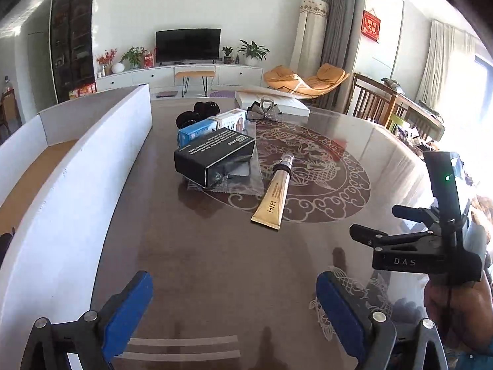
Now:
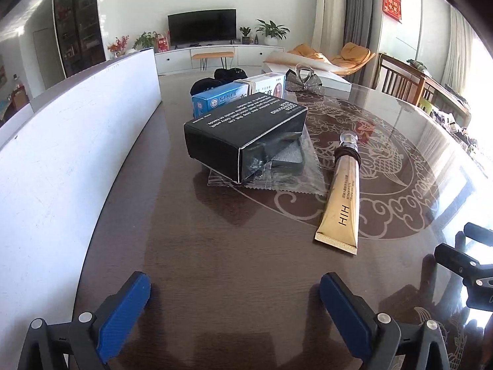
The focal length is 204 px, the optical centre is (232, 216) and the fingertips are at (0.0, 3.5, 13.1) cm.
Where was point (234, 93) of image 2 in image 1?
[207, 128]
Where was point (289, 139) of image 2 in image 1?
[243, 160]
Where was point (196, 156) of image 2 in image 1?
[180, 171]
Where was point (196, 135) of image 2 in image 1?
[181, 158]
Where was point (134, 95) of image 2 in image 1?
[134, 126]
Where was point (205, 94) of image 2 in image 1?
[187, 130]
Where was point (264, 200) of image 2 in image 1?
[222, 199]
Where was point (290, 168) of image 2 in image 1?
[240, 179]
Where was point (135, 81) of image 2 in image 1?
[135, 115]
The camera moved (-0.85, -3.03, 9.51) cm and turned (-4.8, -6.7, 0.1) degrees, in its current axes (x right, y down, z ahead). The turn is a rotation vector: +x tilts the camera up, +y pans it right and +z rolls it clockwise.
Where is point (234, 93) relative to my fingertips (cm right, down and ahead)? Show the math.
Same point in image 1: (207, 128)
Lens distortion: too large to triangulate
Depth ~ 17.8 cm
Right of the camera ~ 0.2 cm
Down from the camera ~ -12.3 cm
Offset = (right, down, depth) - fingertips = (0.2, -12.3, 17.8) - (0.0, 3.5, 13.1) = (0.2, -15.8, 4.7) cm
Is that point where the fingertips would close? no
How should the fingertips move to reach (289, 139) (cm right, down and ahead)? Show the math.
Same point in image 1: (243, 160)
Lens distortion: too large to triangulate
Depth ~ 17.0 cm
Right of the camera ~ 5.2 cm
Down from the camera ~ -7.0 cm
Offset = (right, down, depth) - fingertips = (5.2, -7.0, 17.0) - (0.0, 3.5, 13.1) = (5.2, -10.5, 3.9) cm
Is that point where the fingertips would close? no
